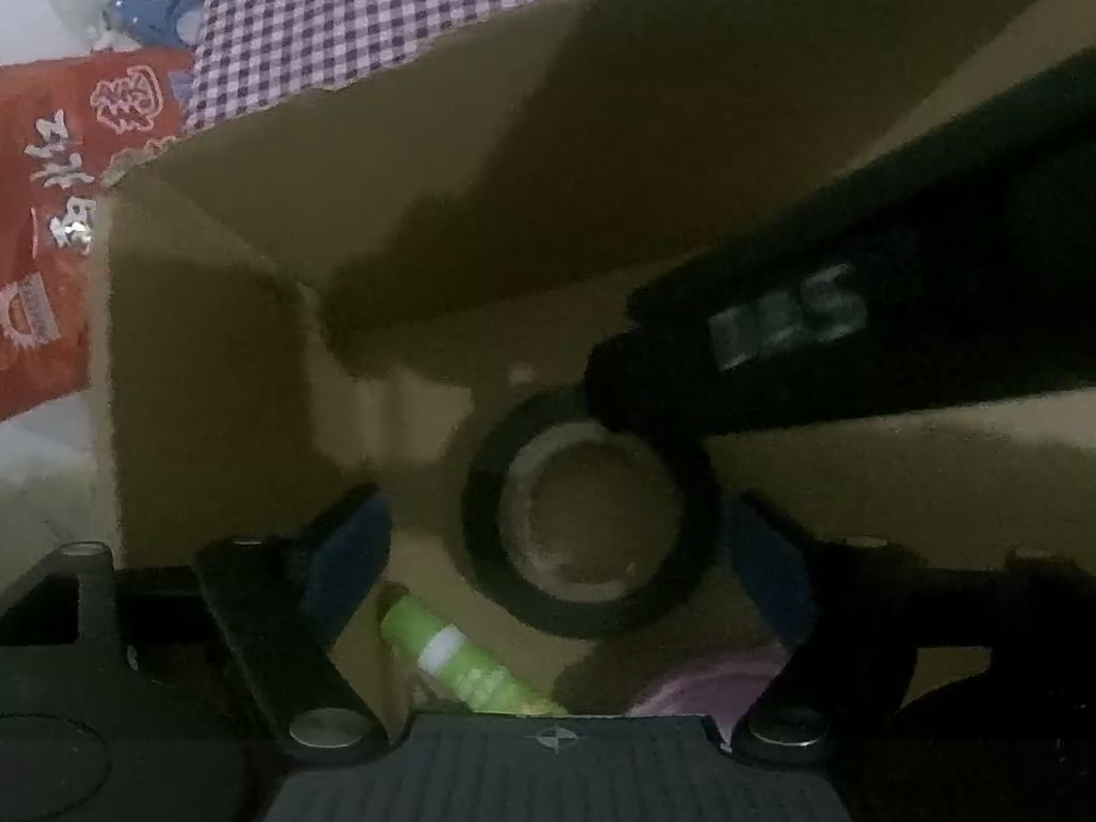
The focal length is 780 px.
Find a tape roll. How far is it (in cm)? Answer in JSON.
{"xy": [497, 505], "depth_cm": 19.7}
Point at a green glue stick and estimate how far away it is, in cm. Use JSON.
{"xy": [411, 626], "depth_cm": 18.7}
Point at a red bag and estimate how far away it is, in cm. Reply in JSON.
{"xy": [20, 150], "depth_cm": 52.5}
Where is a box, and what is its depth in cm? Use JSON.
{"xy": [336, 286], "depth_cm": 19.8}
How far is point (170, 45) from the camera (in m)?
0.70
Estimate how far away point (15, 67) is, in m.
0.56
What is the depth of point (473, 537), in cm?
19.7
